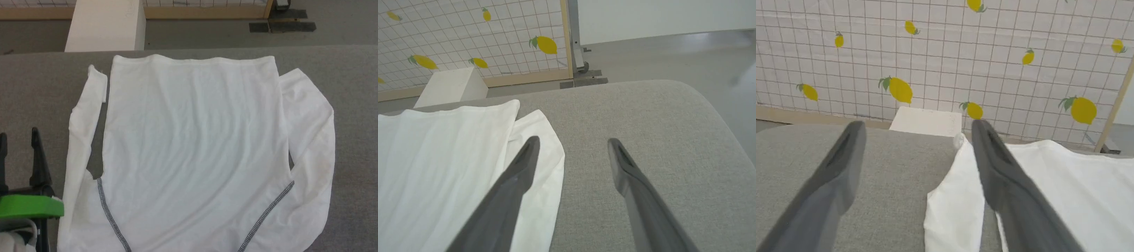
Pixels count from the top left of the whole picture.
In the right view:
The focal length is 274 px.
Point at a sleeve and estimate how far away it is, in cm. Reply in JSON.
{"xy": [951, 231], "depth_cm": 26.1}
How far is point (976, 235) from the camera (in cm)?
25.6
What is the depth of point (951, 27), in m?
0.817
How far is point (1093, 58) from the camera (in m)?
0.784
